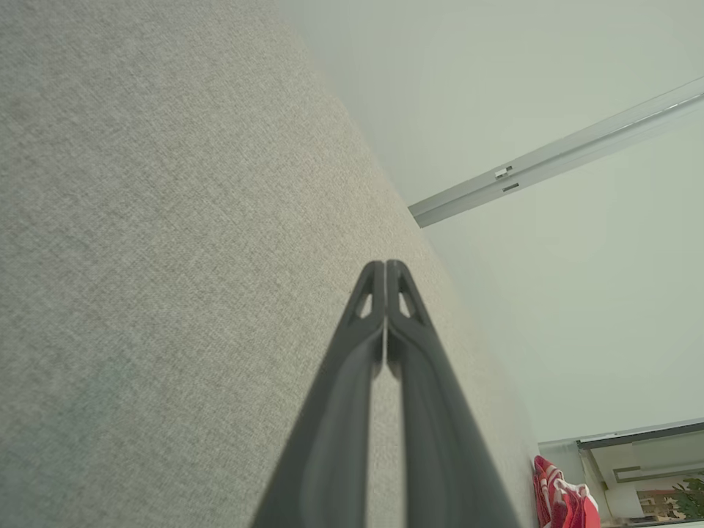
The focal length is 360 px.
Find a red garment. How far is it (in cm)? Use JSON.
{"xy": [567, 508], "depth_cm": 42.9}
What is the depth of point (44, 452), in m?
0.102
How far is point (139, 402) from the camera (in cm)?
12.8
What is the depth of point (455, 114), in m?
0.677
